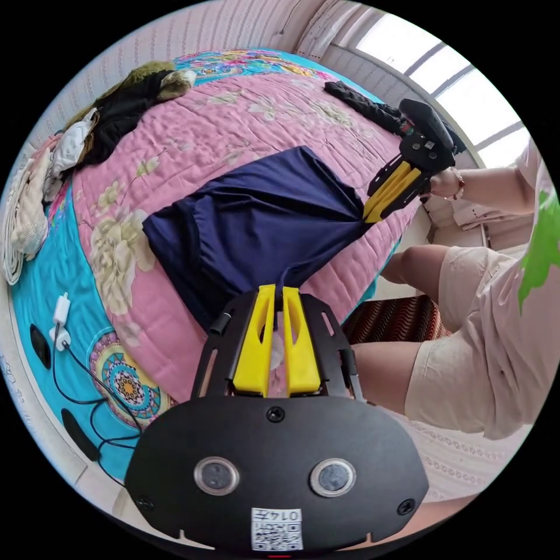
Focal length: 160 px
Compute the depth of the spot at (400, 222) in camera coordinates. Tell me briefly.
I'd say 36.8 centimeters.
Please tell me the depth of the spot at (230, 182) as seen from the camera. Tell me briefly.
Estimated at 22.9 centimeters.
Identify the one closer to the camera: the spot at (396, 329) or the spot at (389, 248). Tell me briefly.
That would be the spot at (389, 248).
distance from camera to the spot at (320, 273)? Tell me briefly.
The depth is 26.9 centimeters.
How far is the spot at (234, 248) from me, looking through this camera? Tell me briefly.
Somewhere near 21.8 centimeters.
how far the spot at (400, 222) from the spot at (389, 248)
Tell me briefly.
They're about 10.9 centimeters apart.
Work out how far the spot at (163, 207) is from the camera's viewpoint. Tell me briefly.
Roughly 21.3 centimeters from the viewpoint.
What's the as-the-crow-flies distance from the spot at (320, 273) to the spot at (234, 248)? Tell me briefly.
Just about 14.3 centimeters.
